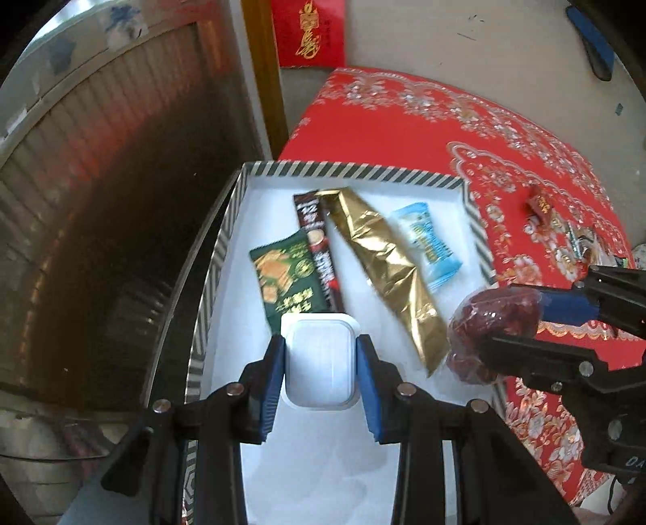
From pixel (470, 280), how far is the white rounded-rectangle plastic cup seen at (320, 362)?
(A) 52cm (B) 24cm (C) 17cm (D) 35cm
(C)

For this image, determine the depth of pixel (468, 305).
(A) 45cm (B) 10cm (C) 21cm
(B)

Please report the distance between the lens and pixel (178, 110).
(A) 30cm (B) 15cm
(A)

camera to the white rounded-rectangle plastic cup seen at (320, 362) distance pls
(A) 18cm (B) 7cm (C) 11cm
(C)

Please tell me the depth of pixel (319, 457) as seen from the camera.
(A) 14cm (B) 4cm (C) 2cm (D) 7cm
(A)

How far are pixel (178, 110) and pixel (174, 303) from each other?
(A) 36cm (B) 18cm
(A)

